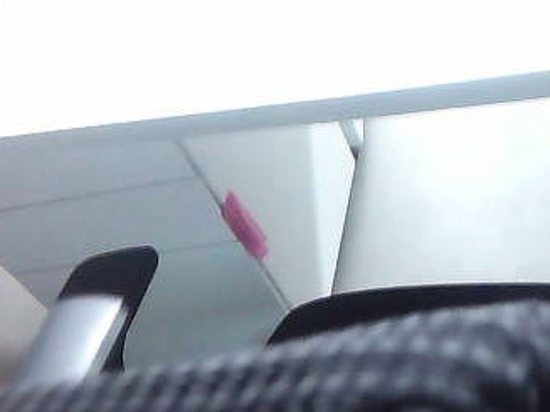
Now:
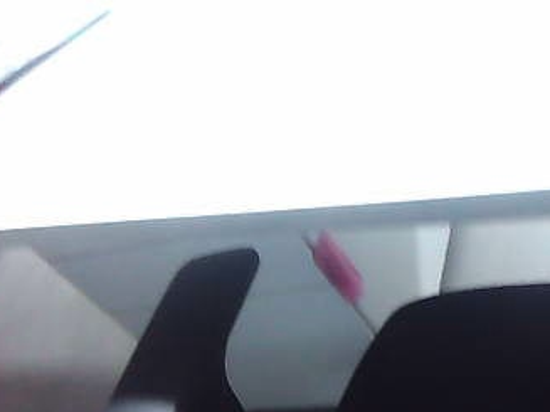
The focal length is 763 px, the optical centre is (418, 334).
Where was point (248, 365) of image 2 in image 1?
[155, 327]
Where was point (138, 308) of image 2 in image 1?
[50, 268]
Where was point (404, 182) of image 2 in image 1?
[318, 87]
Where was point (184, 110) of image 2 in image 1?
[119, 45]
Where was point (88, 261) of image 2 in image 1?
out of view
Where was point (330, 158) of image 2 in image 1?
[255, 74]
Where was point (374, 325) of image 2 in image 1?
[279, 283]
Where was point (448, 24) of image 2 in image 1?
out of view
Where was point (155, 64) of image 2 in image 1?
[88, 12]
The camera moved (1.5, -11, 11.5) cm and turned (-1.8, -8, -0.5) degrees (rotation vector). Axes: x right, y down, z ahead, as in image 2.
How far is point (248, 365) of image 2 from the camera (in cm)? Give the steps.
Same point in image 1: (155, 327)
Lens distortion: small
Without the rotation = (155, 327) rotated by (1.8, 8, 0.5) degrees = (269, 302)
Disparity in y = 302 - 365 = -63 px
Pixels from centre = 302 - 334 = -32 px
Depth = (focal length · move down - pixels from centre · move ahead) / disparity = (763 · (-11) - (-32) · 11.5) / (-63) = (-8393 - (-368)) / (-63) = -8025 / (-63) = 127.4 cm
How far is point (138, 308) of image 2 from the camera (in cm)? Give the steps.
Same point in image 1: (50, 268)
Lens distortion: small
Without the rotation = (50, 268) rotated by (1.8, 8, 0.5) degrees = (174, 245)
Disparity in y = 245 - 308 = -63 px
Pixels from centre = 245 - 334 = -89 px
Depth = (focal length · move down - pixels from centre · move ahead) / disparity = (763 · (-11) - (-89) · 11.5) / (-63) = (-8393 - (-1023.5)) / (-63) = -7369.5 / (-63) = 117.0 cm
